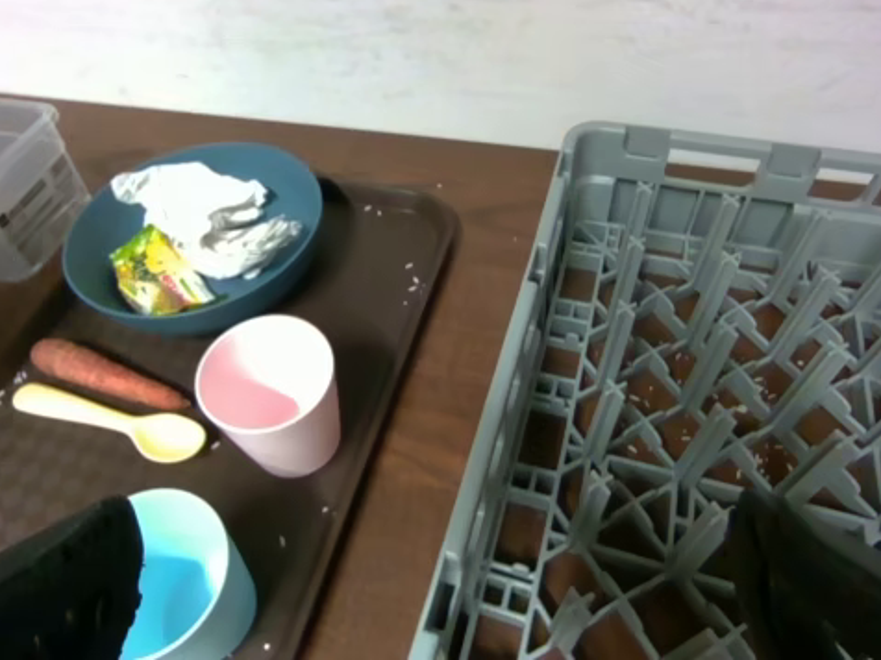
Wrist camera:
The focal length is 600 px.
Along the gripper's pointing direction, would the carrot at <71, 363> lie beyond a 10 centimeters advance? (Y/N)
Y

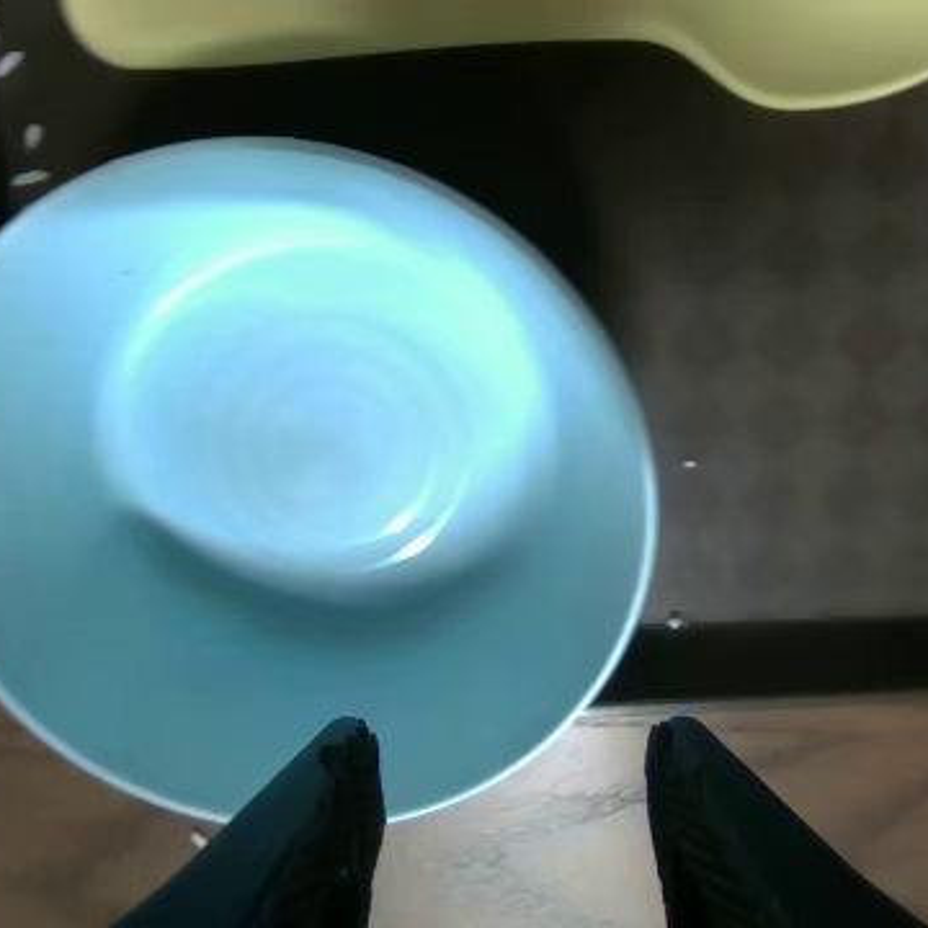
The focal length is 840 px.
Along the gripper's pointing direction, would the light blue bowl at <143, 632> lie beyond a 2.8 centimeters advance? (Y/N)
Y

